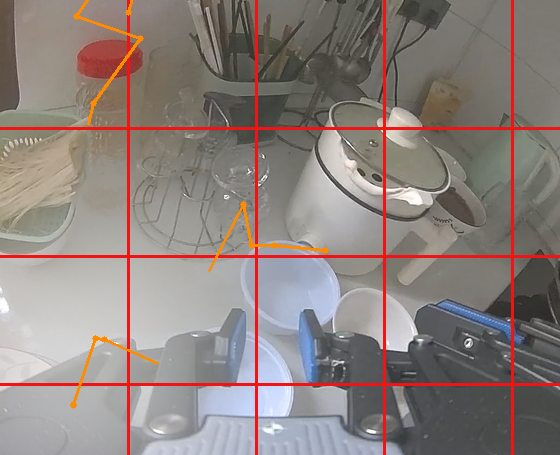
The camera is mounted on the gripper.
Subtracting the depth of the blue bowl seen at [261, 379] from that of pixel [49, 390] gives -0.280 m.
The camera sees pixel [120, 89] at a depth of 0.397 m.
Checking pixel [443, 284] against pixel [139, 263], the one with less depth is pixel [139, 263].
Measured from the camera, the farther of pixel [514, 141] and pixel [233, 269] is pixel [514, 141].
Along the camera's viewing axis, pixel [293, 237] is 0.492 m out.
